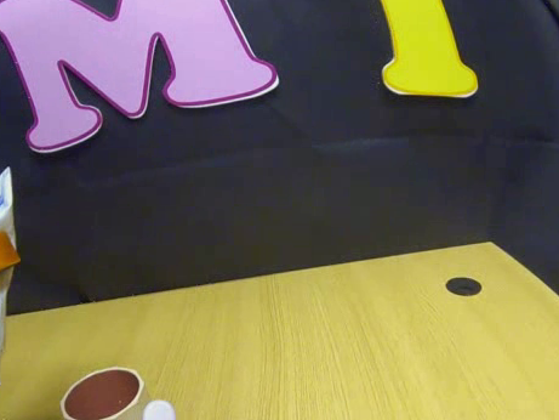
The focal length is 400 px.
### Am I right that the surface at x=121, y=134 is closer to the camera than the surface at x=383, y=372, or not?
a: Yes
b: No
b

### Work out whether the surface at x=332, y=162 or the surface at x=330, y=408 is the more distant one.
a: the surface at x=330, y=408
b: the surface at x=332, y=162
b

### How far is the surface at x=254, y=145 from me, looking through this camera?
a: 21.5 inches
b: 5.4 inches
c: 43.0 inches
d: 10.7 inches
a

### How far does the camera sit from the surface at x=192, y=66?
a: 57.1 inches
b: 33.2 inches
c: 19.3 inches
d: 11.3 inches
c

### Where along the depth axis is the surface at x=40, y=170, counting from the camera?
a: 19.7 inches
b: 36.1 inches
a

